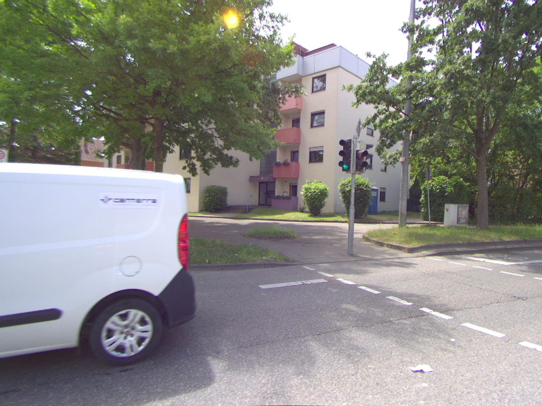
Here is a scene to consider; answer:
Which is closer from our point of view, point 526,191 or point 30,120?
point 30,120

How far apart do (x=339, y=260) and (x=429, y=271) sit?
7.04 feet

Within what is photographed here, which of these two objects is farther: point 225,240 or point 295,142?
point 295,142

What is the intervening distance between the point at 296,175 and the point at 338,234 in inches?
557

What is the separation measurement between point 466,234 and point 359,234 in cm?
384

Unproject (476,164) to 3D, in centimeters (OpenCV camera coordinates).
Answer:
(909, -163, 1423)

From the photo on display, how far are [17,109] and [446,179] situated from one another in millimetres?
21240

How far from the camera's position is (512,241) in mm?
11916

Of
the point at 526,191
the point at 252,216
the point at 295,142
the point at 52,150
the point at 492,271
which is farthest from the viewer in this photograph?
the point at 52,150

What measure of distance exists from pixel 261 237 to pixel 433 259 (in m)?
5.78

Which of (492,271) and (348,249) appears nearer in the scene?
(492,271)

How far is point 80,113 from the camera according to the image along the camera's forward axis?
9461 millimetres

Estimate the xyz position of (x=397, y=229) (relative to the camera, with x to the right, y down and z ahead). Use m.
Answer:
(4.99, 1.01, 12.84)

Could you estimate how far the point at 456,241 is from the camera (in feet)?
36.0

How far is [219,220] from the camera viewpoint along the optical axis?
3.52m

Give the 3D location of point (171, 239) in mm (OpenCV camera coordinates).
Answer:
(-961, 341, 3312)

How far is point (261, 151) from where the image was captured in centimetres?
1005

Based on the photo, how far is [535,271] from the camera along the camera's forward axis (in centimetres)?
749

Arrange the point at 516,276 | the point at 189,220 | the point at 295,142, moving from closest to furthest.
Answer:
the point at 189,220 < the point at 516,276 < the point at 295,142

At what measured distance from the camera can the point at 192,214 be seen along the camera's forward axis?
3438 mm

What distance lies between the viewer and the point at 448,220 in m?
16.1

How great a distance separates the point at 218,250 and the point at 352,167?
21.9ft

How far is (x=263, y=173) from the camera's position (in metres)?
30.1
